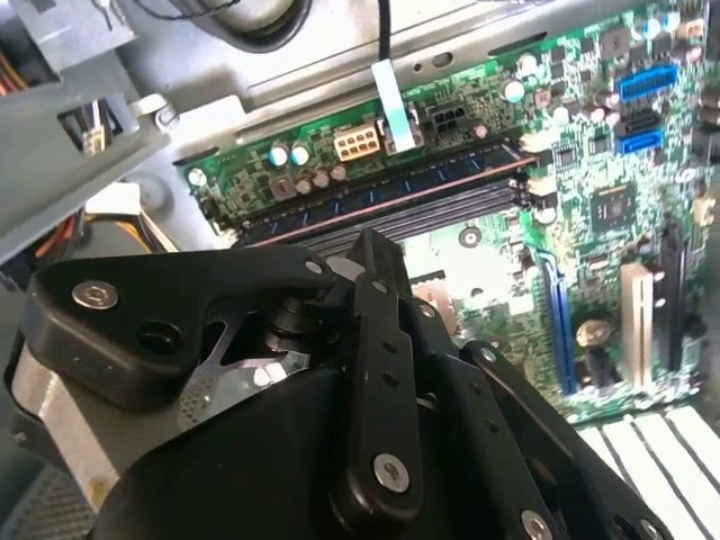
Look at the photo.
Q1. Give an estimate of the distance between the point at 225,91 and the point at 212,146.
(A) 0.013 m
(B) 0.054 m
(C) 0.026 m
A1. C

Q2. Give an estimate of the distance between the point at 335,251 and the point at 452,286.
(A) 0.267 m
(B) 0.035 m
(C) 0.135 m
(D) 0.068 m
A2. D

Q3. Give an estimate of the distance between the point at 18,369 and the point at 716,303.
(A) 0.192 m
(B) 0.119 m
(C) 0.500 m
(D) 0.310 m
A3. D

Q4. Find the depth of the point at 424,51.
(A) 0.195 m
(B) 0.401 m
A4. A

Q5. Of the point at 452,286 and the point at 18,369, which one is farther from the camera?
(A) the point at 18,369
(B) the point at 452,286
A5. B

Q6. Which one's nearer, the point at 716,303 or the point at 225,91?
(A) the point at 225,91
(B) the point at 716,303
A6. A

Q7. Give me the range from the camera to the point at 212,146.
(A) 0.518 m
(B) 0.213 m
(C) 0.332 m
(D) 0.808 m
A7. B

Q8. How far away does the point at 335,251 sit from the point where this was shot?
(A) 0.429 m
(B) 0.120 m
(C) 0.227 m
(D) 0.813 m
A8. C

